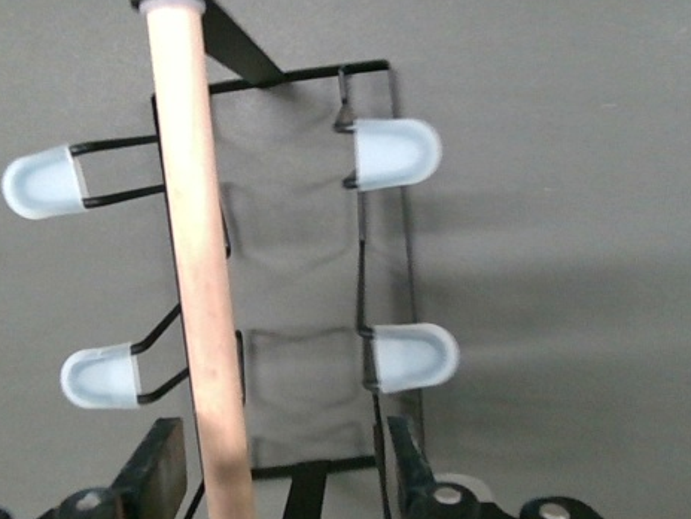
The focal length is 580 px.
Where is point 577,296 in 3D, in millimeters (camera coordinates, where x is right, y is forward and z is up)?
(130, 329, -20)

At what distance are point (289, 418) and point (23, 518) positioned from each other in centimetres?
18.8

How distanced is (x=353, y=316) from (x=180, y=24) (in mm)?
219

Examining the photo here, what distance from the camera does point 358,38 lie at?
0.312 meters

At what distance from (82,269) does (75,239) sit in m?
0.018

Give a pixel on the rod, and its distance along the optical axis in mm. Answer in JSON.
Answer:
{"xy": [200, 231], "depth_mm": 149}

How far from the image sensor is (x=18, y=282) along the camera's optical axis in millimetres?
338

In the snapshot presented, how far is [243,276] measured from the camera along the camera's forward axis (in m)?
0.333

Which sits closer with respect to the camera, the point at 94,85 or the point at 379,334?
the point at 379,334

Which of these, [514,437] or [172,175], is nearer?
[172,175]

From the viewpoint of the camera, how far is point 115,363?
178 mm

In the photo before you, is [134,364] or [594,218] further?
[594,218]

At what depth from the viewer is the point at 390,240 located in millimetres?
328

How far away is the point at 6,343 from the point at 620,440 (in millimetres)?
371

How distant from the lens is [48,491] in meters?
0.357

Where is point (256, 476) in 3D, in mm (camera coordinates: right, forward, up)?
(-54, 350, -132)

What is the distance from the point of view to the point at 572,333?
0.332m

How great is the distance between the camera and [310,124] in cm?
32.0
